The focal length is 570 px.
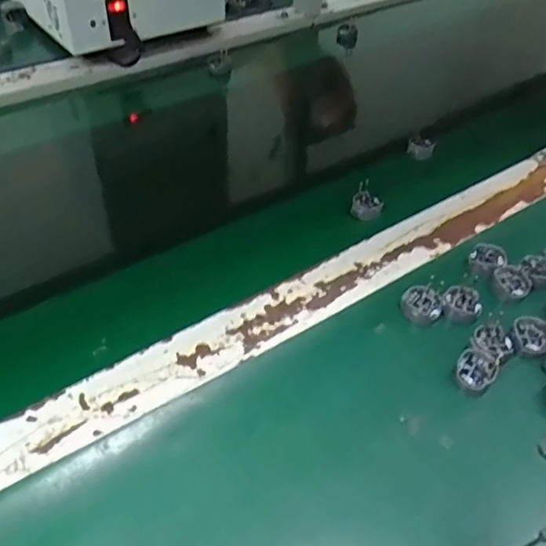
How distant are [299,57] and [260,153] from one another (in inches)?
9.68

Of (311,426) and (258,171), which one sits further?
(258,171)

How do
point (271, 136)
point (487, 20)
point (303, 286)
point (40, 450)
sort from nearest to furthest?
point (40, 450) < point (303, 286) < point (487, 20) < point (271, 136)

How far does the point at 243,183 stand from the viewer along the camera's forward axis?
1.31 m

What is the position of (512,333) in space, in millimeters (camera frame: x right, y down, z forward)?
(169, 42, 403)

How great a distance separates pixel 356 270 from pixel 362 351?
0.276 feet

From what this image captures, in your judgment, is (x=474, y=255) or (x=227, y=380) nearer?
(x=227, y=380)

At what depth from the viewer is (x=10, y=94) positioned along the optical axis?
25.64 inches

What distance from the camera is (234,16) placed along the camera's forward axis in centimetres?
84.2

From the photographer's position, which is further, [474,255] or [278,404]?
[474,255]

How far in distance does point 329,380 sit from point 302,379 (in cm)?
1.8

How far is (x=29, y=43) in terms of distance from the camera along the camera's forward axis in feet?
2.60

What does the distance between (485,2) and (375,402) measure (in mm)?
707

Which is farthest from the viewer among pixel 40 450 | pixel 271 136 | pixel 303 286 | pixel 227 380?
pixel 271 136

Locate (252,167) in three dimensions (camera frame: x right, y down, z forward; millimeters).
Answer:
(-47, -240, 1301)

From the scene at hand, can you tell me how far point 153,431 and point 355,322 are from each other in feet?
0.54

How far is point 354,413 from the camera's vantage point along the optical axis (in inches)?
14.16

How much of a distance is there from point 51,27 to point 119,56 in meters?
0.09

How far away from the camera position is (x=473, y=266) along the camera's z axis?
0.46 meters

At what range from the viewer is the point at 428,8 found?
0.93m

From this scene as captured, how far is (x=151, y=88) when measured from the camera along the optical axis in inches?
28.90

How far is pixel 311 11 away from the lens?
0.86m

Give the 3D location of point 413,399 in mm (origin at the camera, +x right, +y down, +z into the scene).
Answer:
(91, 82, 370)
